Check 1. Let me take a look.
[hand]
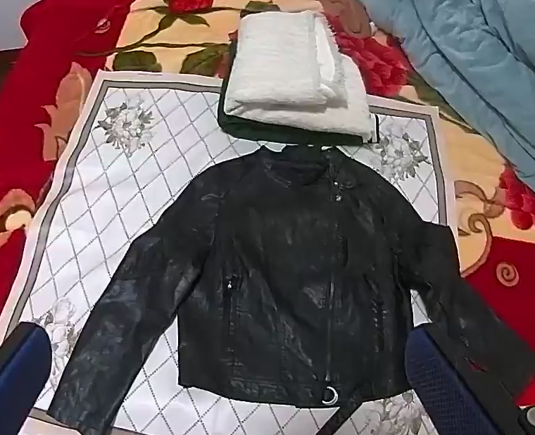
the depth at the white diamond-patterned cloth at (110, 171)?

85.9 cm

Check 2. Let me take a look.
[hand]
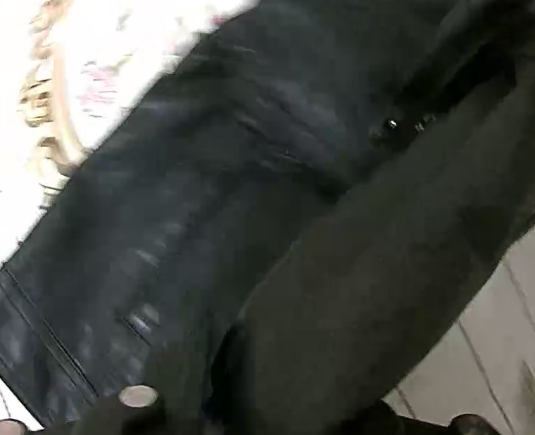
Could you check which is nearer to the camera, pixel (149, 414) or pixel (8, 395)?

Pixel (149, 414)

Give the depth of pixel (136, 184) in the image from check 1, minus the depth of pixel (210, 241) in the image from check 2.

61.3 cm

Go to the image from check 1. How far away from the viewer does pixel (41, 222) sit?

78.4 cm

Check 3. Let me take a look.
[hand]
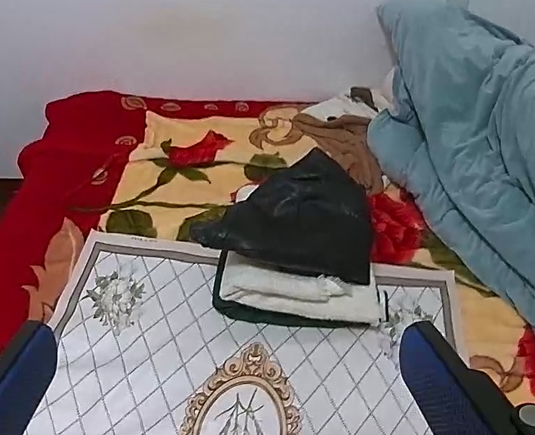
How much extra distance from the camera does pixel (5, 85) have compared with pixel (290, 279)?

55.5 cm

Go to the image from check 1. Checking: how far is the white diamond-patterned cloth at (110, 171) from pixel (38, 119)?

25.5 cm

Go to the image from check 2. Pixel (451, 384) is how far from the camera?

24.8 cm

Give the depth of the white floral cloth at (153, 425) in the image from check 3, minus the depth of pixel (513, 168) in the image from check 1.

-27.2 cm

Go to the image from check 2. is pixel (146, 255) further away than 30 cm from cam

No

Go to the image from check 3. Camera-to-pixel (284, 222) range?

71.5 cm

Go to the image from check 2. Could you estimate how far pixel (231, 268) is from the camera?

23.4 cm

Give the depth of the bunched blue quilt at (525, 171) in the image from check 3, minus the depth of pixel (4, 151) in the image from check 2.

55.8 cm

